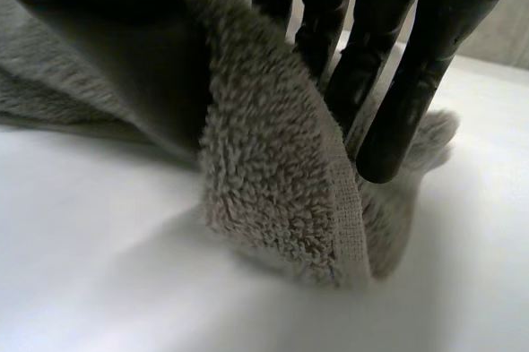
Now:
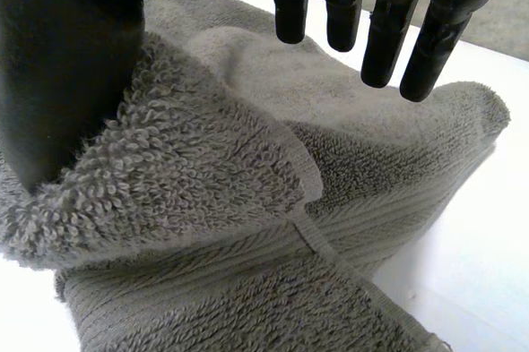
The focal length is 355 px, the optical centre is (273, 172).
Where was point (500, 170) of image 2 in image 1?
out of view
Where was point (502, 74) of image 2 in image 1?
out of view
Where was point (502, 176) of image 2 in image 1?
out of view
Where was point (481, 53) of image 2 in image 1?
out of view
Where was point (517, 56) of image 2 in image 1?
out of view
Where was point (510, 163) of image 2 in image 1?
out of view
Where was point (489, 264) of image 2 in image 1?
out of view
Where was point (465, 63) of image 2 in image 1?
out of view
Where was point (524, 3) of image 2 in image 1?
out of view
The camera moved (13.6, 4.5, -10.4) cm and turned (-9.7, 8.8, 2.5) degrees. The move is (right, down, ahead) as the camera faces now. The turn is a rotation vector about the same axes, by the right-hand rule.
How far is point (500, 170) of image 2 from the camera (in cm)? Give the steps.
Match in image 1: out of view, so can't triangulate
Depth by eye ≈ 34.8 cm
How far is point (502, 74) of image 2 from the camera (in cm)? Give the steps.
Match in image 1: out of view, so can't triangulate
Depth by eye ≈ 49.3 cm
